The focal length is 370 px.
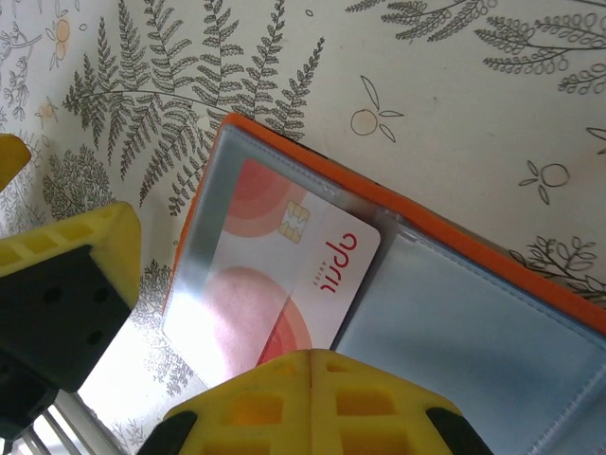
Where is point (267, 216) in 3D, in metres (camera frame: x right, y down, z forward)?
(-0.013, -0.004, 0.130)

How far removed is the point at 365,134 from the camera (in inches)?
4.43

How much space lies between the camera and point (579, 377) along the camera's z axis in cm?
8.6

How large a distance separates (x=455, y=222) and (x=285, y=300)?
62mm

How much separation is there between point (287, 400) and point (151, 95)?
144 mm

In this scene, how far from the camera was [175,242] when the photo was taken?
162 millimetres

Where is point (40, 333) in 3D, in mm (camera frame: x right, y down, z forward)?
(-83, 33, 114)

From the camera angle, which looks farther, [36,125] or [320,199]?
[36,125]

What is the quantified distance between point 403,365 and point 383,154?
0.206 feet

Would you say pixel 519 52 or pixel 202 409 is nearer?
pixel 202 409

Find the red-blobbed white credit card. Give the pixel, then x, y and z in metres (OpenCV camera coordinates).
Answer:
(276,285), at (-0.010, 0.021, 0.131)

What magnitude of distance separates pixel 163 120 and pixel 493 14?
0.13 meters

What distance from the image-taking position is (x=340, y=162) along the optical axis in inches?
4.62

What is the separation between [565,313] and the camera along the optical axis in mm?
87

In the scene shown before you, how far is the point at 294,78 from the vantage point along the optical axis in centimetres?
12.3

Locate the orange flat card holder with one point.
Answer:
(473, 250)

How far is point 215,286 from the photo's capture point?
148mm

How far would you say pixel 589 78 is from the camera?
0.274 feet

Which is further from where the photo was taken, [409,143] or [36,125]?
[36,125]
